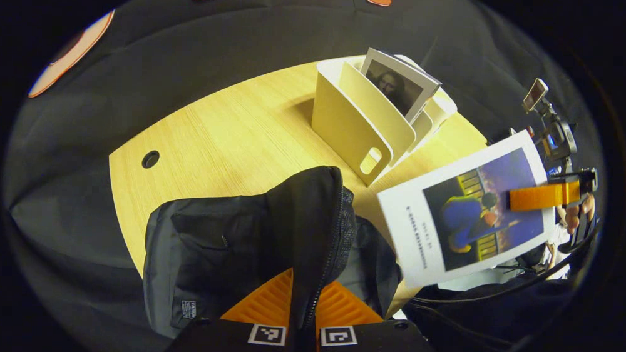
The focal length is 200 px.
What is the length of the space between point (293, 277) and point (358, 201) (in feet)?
1.04

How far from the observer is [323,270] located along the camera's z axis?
108mm

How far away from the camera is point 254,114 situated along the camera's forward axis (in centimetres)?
49.8

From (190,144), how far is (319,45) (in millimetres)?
575

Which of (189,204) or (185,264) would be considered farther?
(189,204)

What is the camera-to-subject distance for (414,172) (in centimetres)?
47.7

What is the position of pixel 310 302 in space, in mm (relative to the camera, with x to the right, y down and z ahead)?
(0, 77, 88)

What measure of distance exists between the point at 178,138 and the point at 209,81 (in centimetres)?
20.8

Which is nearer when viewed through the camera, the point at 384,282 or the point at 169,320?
the point at 169,320

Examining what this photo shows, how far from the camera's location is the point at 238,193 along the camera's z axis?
381 millimetres

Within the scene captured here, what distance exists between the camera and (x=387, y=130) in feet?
1.30

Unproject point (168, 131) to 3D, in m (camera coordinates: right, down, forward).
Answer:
(-0.393, -0.152, 0.439)

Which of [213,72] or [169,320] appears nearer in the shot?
[169,320]

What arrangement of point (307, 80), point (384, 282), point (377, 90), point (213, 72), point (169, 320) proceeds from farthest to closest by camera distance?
point (307, 80), point (213, 72), point (377, 90), point (384, 282), point (169, 320)

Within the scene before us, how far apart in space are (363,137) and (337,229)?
26.7 cm

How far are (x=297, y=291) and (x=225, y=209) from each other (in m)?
0.26

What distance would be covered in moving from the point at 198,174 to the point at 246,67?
39.9cm

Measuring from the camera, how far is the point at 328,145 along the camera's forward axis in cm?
47.4

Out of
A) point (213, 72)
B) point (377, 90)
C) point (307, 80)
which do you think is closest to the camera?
point (377, 90)

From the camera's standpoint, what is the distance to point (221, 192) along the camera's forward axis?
0.38 meters

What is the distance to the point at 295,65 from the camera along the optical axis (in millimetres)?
644

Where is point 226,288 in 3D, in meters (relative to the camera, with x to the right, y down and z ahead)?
(-0.128, 0.190, 0.236)

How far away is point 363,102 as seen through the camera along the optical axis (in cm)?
40.6
